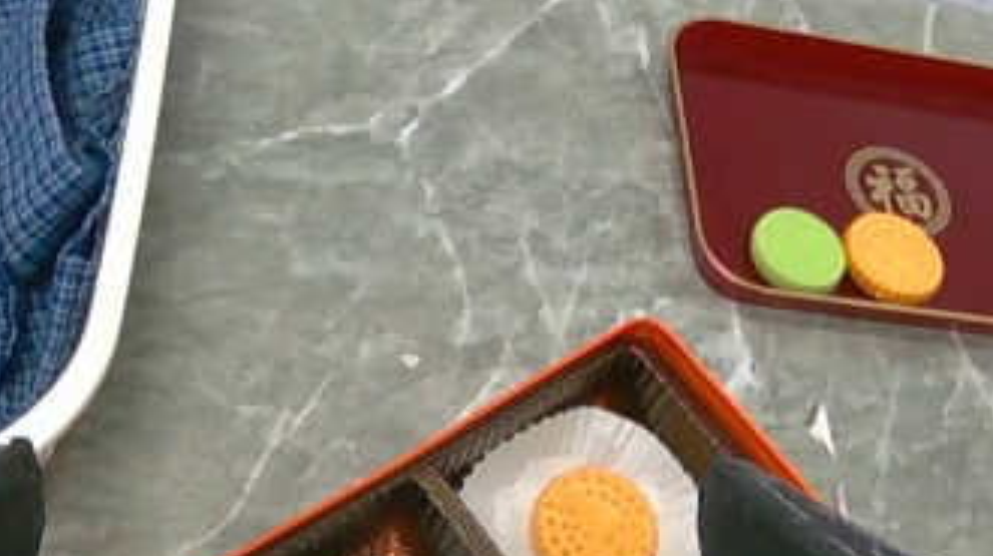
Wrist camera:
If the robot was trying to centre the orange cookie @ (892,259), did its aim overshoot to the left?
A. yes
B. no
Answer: A
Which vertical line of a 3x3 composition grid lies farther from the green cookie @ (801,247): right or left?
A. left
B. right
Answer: A
